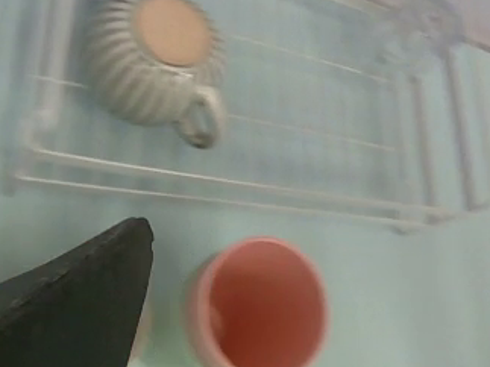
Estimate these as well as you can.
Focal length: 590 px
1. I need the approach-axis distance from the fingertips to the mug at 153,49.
Roughly 9.5 inches.
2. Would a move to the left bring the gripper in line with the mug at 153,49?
Yes
